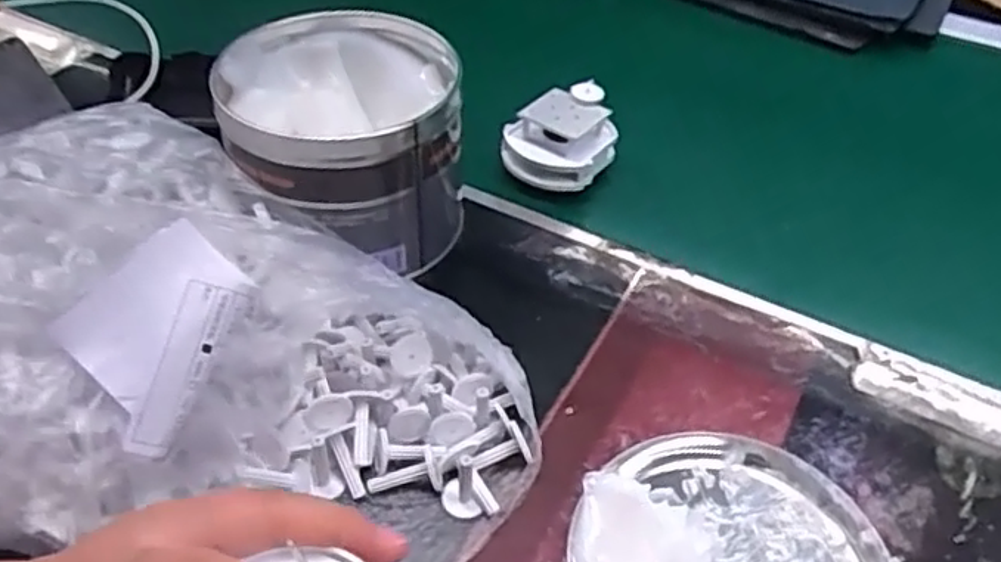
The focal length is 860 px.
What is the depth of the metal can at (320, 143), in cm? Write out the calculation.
Opposite edges: (398, 14), (398, 274)
Actual span ~ 14.4 cm
Apparent span = 274 - 14 = 260 px
Depth = focal length * actual span / apparent span = 860 * 14.4 / 260 = 47.6 cm
